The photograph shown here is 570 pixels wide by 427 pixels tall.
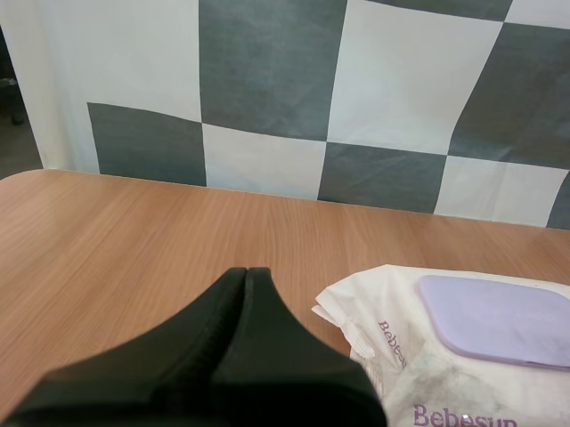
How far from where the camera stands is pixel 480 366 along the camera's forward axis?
0.18 meters

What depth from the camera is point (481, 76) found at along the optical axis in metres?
0.37

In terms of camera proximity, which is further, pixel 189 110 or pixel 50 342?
pixel 189 110

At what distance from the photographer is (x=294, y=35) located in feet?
1.23

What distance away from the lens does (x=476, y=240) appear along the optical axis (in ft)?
1.36

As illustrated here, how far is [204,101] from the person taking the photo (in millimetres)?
412

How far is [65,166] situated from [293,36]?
0.35 m

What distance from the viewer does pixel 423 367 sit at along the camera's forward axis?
0.19 m

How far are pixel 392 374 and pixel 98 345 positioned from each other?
0.20 m

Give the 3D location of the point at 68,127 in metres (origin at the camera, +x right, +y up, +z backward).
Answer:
(-0.291, 0.111, -0.447)

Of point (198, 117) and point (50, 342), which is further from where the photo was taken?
point (198, 117)

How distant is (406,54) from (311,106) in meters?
0.12

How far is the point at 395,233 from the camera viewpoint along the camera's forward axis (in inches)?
16.13

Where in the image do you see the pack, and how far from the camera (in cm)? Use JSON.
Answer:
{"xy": [445, 357], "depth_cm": 18.9}

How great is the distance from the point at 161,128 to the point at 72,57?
125 millimetres

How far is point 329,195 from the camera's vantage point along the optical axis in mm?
454

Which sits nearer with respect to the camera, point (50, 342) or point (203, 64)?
point (50, 342)

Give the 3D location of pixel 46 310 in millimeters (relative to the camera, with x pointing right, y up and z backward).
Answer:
(-190, -77, -265)
